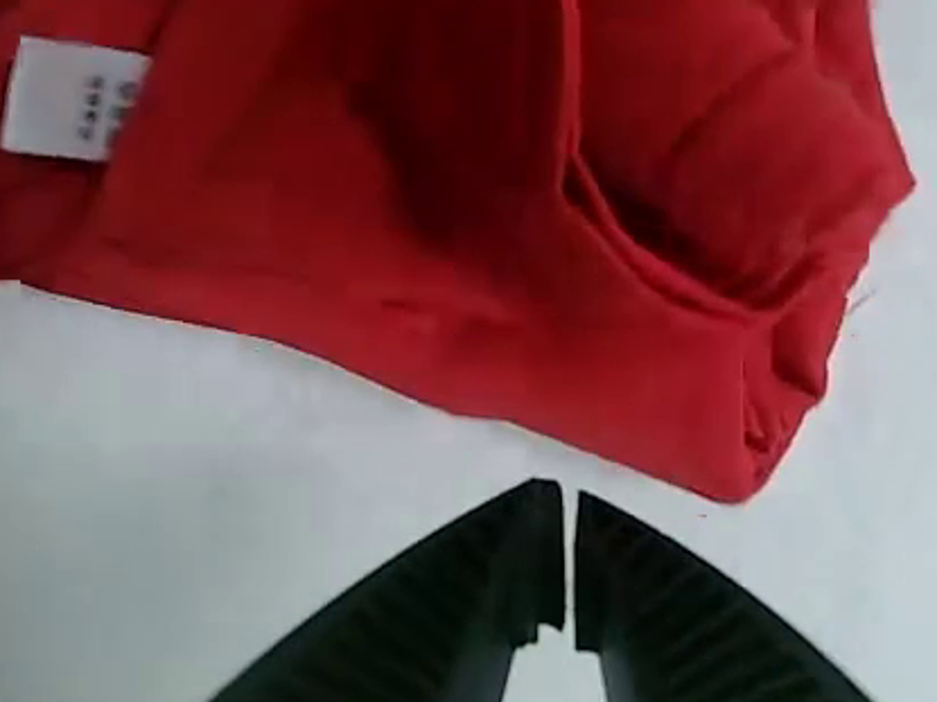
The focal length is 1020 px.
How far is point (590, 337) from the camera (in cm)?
16.9
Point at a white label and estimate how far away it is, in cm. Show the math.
Location: (80, 102)
Endpoints: (66, 159), (82, 43)
Size in the image = √((82 - 66)² + (159 - 43)²) = 117 px
Actual size ≈ 1.8 cm
Depth = focal length · actual size / size in the image = 1020 · 1.8 / 117 = 15.7 cm
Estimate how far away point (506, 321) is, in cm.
17.2
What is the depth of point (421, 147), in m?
0.164
